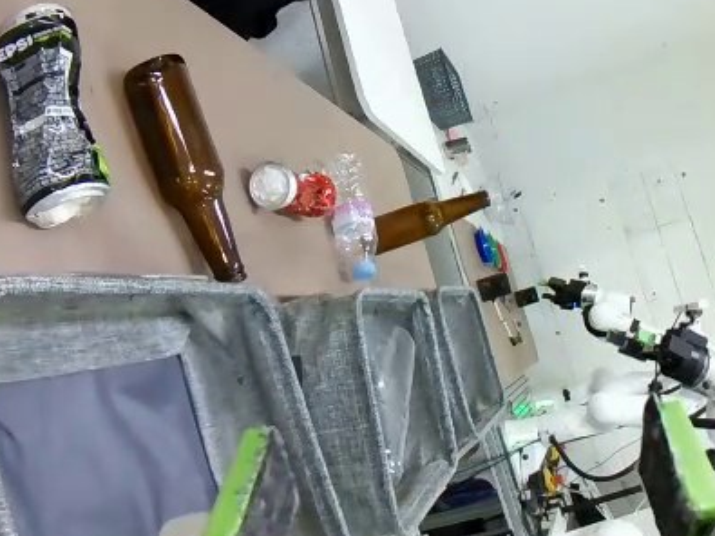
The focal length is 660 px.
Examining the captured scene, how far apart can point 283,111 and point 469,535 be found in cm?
188.4

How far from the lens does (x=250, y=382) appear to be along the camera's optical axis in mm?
484

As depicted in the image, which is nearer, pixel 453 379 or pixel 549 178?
pixel 453 379

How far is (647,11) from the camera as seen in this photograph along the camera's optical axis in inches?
110.79

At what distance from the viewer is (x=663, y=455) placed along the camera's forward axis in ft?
0.403

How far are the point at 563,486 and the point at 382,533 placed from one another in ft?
6.786

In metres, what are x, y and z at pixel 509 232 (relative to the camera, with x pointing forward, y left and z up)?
(3.558, -0.838, 0.195)

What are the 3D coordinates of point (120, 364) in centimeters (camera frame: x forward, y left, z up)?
(41.2, 15.7, -6.3)

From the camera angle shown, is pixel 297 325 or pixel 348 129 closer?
pixel 297 325

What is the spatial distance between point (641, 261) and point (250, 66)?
10.215 ft

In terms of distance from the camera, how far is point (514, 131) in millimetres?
3613

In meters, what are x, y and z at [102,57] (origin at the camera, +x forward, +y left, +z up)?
(0.484, 0.209, 0.166)

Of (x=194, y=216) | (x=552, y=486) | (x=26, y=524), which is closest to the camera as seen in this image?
(x=26, y=524)

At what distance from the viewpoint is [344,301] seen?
54.9 cm

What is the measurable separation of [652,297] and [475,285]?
1714 millimetres

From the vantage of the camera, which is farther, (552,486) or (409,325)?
(552,486)

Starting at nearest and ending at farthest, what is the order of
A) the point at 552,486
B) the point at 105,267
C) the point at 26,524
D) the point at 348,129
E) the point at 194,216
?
1. the point at 26,524
2. the point at 105,267
3. the point at 194,216
4. the point at 348,129
5. the point at 552,486

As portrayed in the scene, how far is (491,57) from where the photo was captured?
3175 mm

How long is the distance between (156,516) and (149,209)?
0.761 ft

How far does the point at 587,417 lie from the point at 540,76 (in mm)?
2117

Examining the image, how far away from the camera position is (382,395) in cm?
78.3

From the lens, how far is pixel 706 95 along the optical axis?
3218 millimetres

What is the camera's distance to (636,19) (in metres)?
2.902
